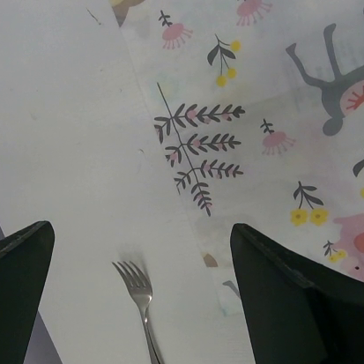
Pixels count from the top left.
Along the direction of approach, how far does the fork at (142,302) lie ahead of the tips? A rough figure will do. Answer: approximately 52 mm
